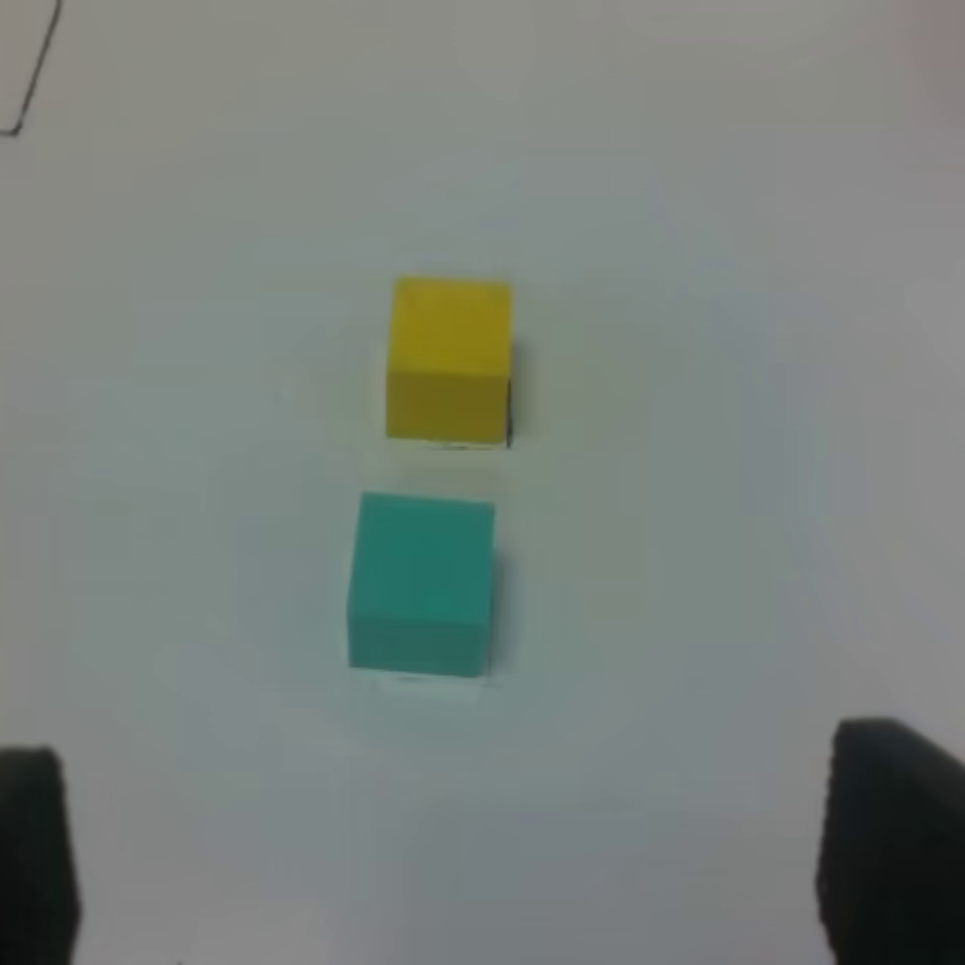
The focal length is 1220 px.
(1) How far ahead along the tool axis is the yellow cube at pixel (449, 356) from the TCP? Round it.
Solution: 0.28 m from the fingertips.
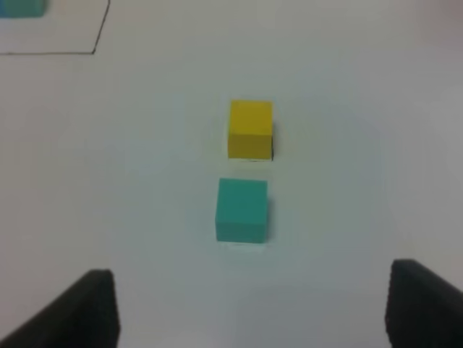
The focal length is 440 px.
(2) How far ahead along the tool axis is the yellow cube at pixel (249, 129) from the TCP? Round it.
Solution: 0.28 m from the fingertips.
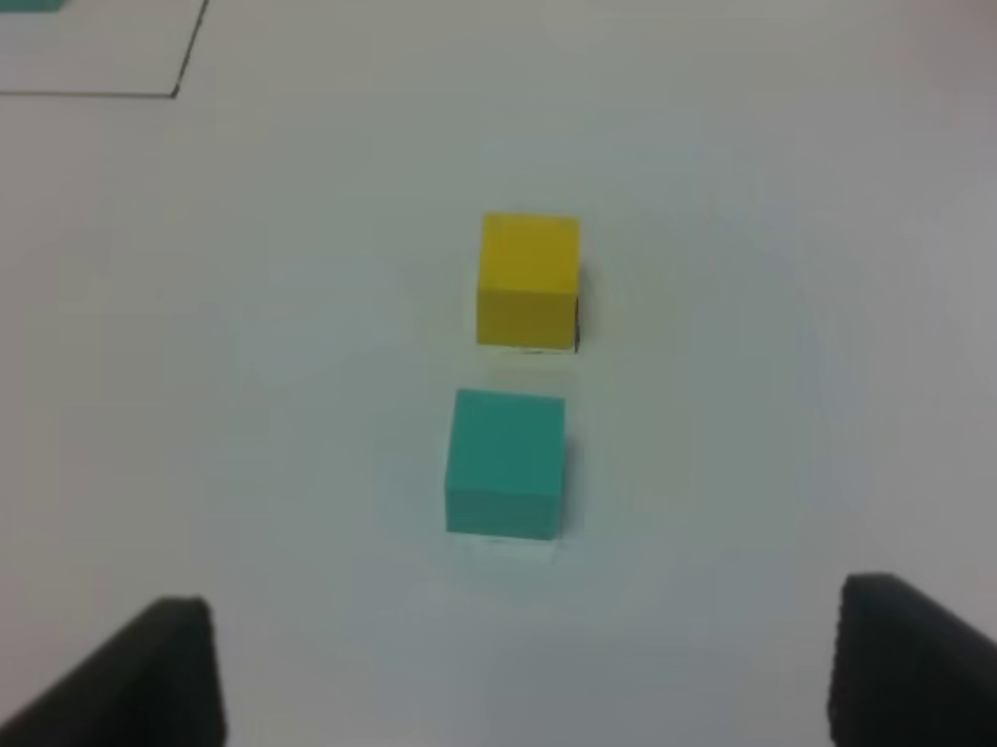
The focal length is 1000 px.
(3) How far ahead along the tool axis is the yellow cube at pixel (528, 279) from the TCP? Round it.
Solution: 0.28 m from the fingertips.
